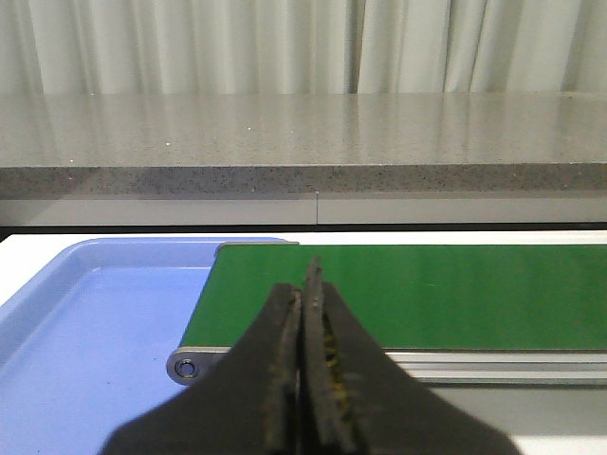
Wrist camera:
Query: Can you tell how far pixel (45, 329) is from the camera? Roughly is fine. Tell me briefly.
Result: From the lens, pixel (45, 329) is about 432 mm away.
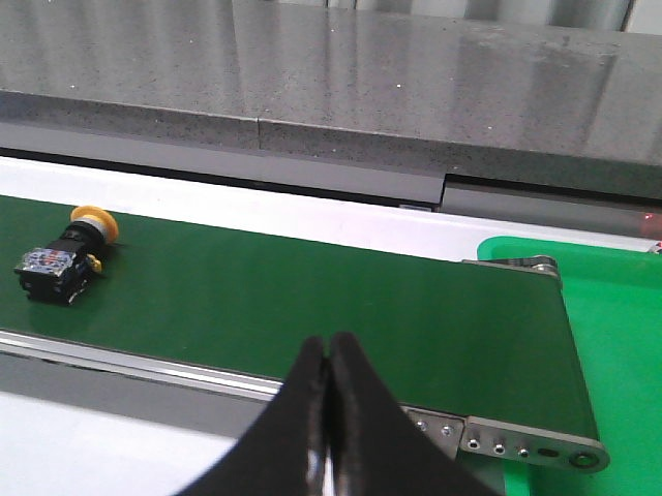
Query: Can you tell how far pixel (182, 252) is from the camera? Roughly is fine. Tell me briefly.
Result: From the lens, pixel (182, 252) is about 419 mm away.
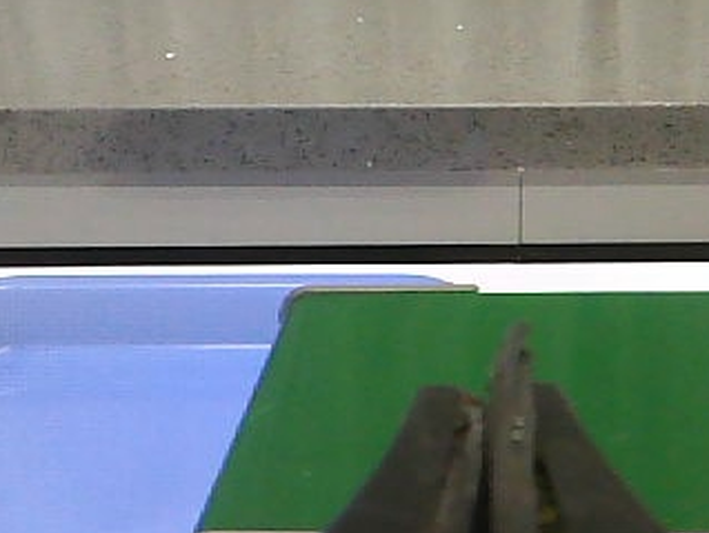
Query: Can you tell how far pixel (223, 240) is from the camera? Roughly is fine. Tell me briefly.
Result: From the lens, pixel (223, 240) is about 651 mm away.
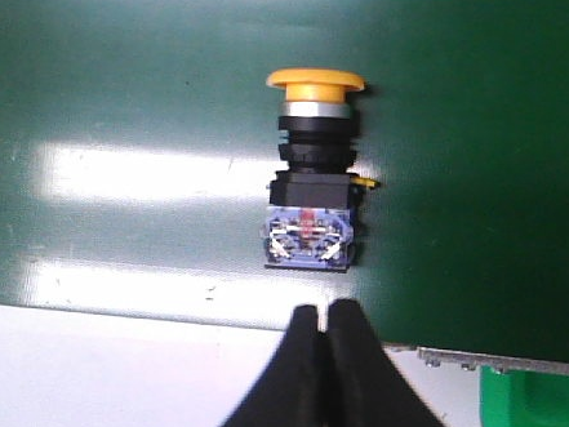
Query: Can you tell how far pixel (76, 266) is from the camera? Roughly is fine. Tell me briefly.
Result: From the lens, pixel (76, 266) is about 288 mm away.
